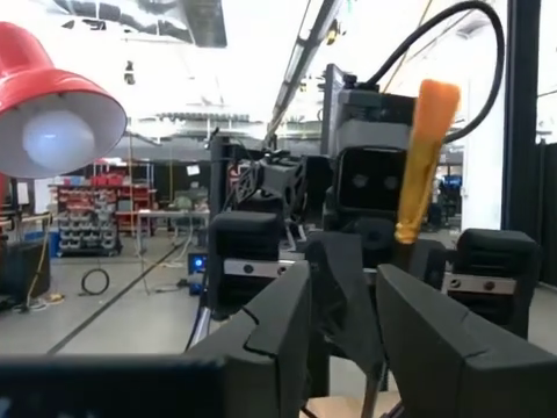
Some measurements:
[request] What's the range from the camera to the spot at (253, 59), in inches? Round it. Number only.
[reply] 179
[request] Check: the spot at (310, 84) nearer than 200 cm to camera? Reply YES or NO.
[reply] NO
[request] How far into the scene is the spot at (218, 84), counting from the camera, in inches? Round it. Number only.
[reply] 198
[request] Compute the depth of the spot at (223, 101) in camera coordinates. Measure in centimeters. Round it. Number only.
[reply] 520
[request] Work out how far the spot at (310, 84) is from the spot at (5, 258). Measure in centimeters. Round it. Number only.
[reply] 384
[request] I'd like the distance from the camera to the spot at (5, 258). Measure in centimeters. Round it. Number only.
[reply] 373
